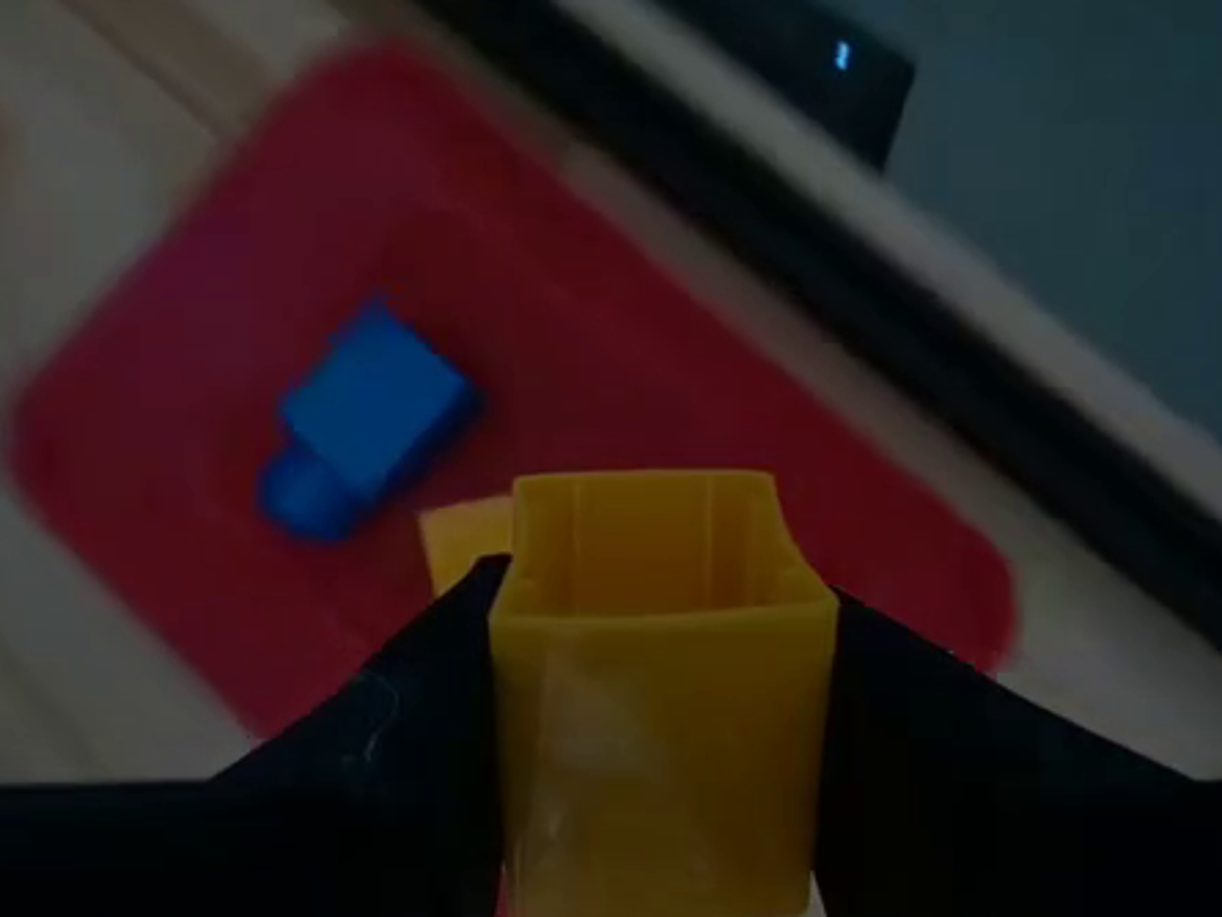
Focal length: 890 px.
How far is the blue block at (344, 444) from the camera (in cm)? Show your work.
Actual span ≈ 5.9 cm
Edge pixels: (276, 523), (432, 346)
Apparent span = √((432 - 276)² + (523 - 346)²) = 236 px
Depth = focal length × actual span / apparent span = 890 × 5.9 / 236 = 22.2 cm
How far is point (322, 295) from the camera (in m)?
0.250
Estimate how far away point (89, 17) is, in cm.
26.4
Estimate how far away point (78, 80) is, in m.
0.263
